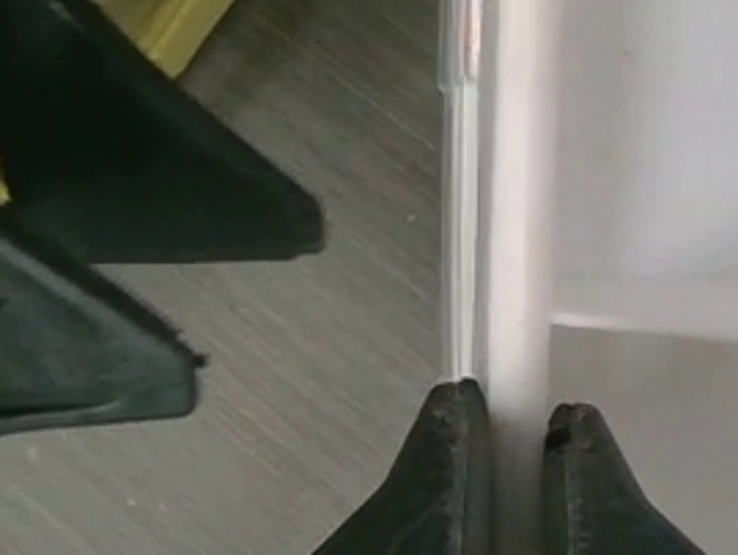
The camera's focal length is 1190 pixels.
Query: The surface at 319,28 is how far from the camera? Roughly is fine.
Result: 43 centimeters.
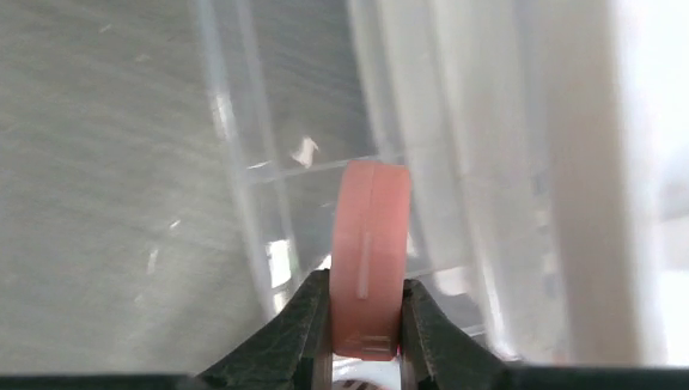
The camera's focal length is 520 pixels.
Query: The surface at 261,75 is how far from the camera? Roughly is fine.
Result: 29 centimeters.
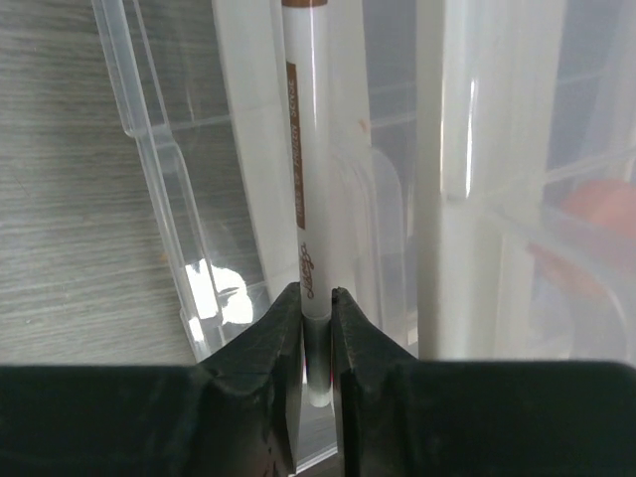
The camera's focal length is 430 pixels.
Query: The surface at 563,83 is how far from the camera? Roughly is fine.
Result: 25 centimeters.
